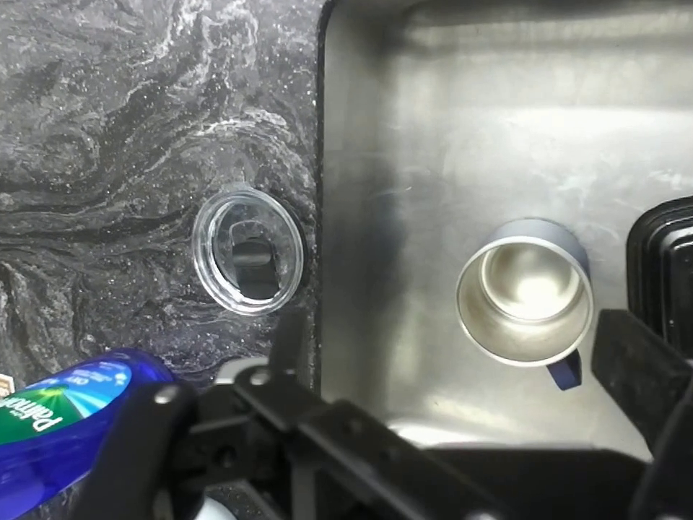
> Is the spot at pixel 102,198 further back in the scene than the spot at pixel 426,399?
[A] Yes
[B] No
B
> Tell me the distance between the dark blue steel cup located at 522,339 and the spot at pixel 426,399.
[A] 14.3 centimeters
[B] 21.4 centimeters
A
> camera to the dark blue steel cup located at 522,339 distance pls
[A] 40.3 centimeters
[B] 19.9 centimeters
A
